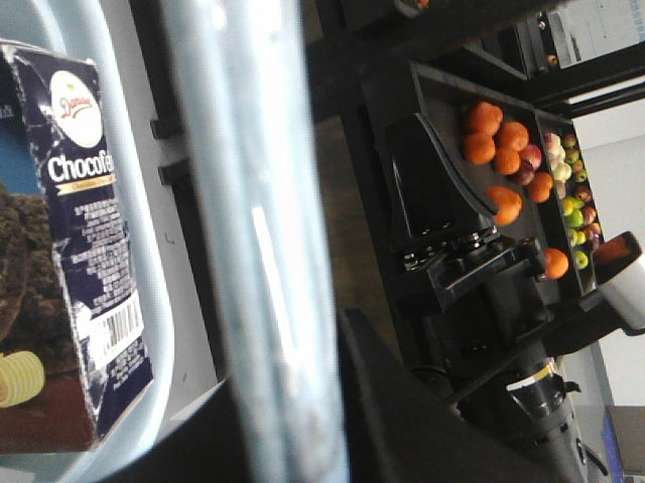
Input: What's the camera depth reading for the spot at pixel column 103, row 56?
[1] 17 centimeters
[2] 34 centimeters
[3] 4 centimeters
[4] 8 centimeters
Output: [1]
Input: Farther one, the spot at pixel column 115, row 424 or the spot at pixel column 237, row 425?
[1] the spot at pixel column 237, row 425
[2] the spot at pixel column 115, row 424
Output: [2]
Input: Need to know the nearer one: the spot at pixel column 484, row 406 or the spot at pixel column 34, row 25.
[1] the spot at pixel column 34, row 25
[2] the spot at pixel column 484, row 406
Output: [1]
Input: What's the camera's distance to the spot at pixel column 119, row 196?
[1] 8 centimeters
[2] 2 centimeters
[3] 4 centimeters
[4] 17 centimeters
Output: [4]
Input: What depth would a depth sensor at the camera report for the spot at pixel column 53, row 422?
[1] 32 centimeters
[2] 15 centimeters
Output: [2]
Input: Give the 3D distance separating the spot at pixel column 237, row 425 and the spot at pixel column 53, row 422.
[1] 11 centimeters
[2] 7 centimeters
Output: [1]
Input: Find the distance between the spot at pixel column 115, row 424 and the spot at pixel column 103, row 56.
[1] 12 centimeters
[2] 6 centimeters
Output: [1]
